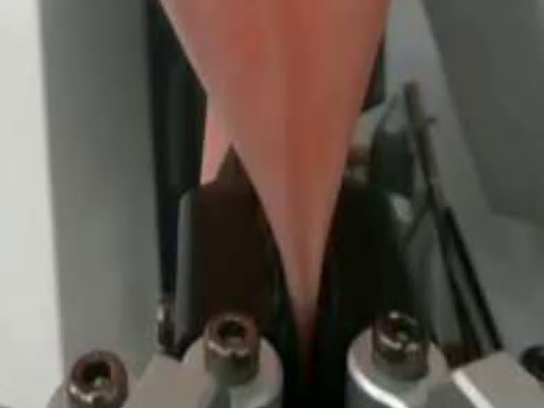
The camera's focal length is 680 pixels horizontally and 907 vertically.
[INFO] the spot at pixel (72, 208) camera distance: 0.81 meters
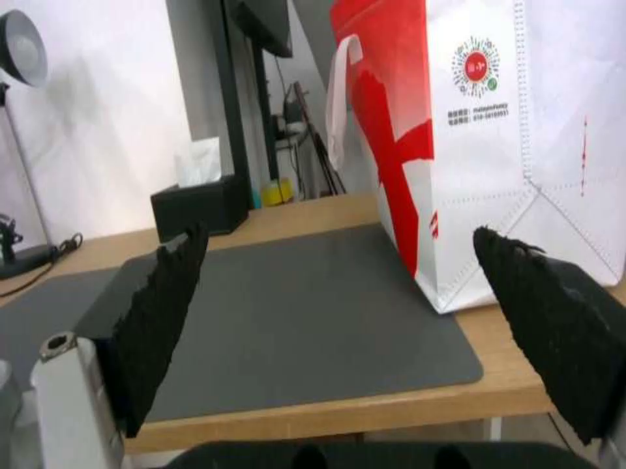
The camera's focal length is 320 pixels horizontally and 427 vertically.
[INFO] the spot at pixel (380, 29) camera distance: 0.35 meters
